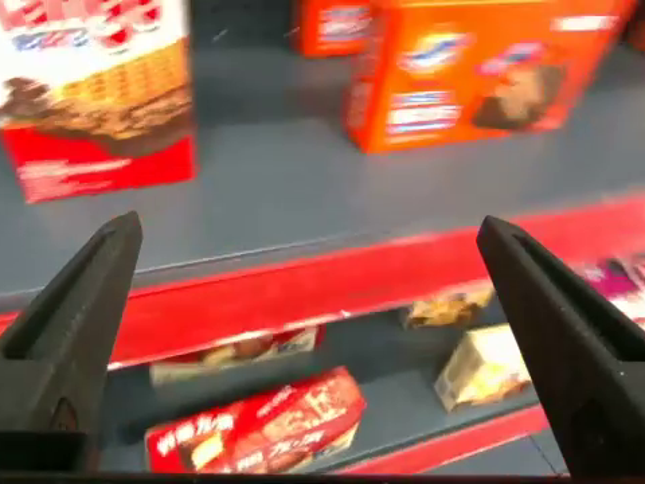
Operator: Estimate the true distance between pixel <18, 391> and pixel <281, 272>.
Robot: Approximately 7 in
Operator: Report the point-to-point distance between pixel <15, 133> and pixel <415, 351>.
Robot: Approximately 25 in
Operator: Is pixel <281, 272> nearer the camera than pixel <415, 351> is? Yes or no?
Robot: Yes
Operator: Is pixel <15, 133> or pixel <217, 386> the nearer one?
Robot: Pixel <15, 133>
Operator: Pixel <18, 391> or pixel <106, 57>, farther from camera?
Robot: Pixel <106, 57>
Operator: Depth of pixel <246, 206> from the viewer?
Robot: Approximately 10 in
